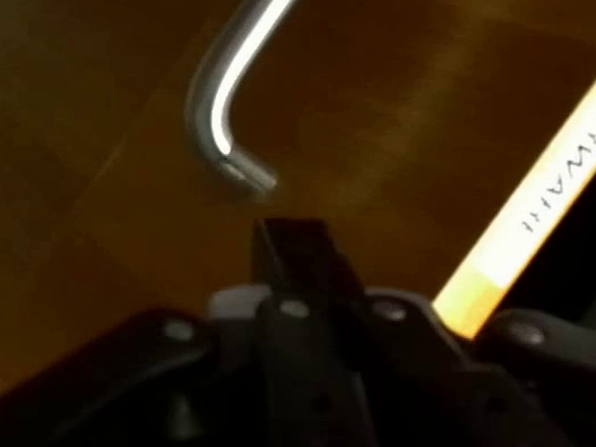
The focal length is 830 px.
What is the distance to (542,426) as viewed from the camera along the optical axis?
0.332 feet

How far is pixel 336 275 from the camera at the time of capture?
146 millimetres

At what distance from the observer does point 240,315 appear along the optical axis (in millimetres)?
136

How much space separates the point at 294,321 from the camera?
0.418 ft

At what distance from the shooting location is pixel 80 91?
1.272 feet

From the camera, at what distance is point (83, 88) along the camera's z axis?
0.387 m
